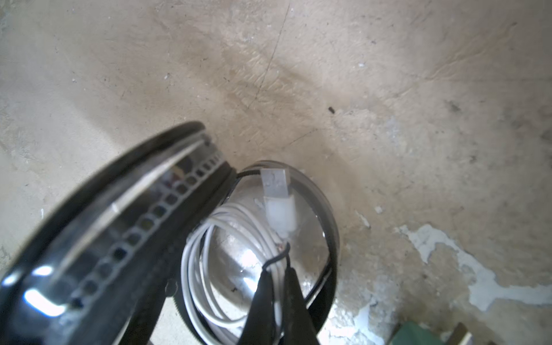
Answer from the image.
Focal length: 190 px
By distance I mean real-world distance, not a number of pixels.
The Euclidean distance from pixel <238, 39> to pixel <184, 117> measures 0.060 metres.
Straight-line distance, pixel <269, 163> to pixel <142, 57>: 0.122 metres.
The distance between the camera and pixel <297, 84> comes out to 0.115 metres.
